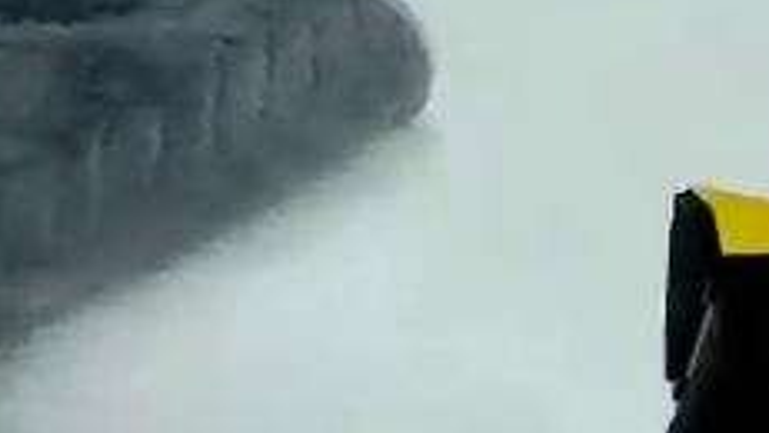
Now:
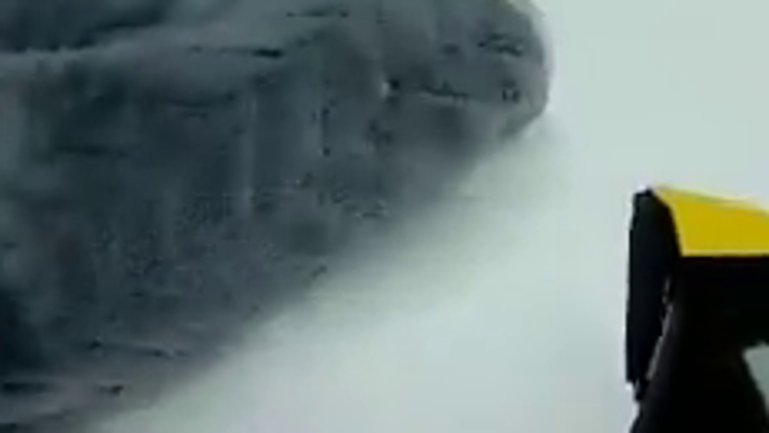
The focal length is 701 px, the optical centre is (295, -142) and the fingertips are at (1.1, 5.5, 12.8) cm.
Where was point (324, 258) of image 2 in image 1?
[261, 194]
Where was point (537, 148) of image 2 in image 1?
[422, 135]
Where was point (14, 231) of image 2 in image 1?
[27, 159]
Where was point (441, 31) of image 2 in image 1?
[357, 39]
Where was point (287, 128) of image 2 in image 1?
[239, 96]
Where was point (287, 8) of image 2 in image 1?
[242, 9]
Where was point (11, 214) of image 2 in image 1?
[25, 146]
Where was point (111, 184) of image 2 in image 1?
[106, 126]
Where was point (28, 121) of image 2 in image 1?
[35, 77]
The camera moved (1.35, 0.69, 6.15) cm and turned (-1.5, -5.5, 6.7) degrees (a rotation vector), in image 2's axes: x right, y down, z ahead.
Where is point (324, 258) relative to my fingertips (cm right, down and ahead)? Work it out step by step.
Same point in image 1: (261, 194)
Lens distortion: too large to triangulate
Depth ≈ 14.2 cm
Right of the camera ≈ 0.7 cm
Down from the camera ≈ 9.2 cm
From the fingertips = (right, down, depth) - fingertips = (0.7, 9.2, 14.2) - (1.1, 5.5, 12.8) = (-0.4, 3.7, 1.4) cm
Would the fingertips close on that exact spot? no
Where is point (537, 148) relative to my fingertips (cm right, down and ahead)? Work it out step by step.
Same point in image 1: (422, 135)
Lens distortion: too large to triangulate
Depth ≈ 17.0 cm
Right of the camera ≈ 6.5 cm
Down from the camera ≈ 7.8 cm
From the fingertips = (right, down, depth) - fingertips = (6.5, 7.8, 17.0) - (1.1, 5.5, 12.8) = (5.4, 2.3, 4.2) cm
Would the fingertips close on that exact spot? no
